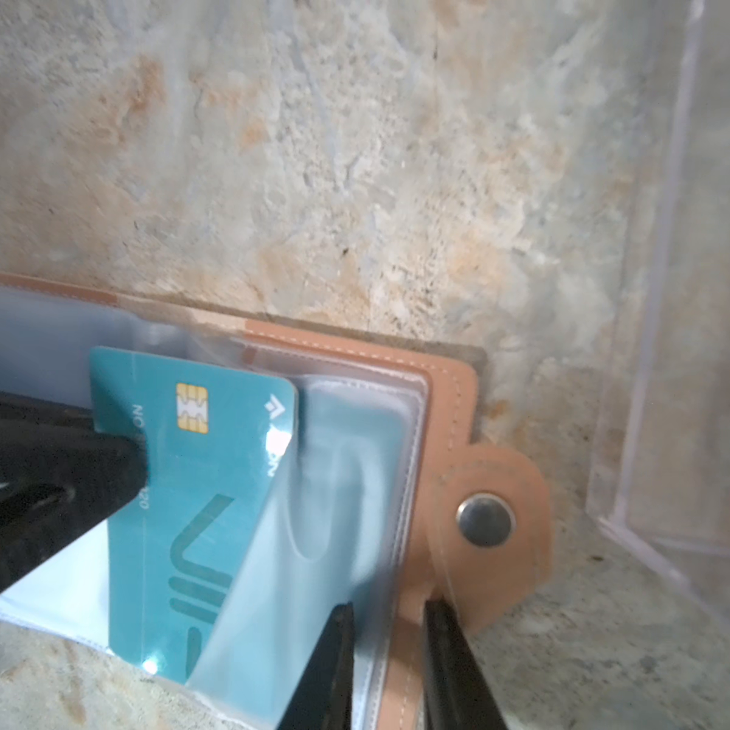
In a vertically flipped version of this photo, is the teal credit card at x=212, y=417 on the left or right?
left
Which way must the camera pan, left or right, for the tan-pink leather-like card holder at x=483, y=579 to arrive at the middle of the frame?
right
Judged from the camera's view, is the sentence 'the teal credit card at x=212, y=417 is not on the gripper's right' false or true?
true
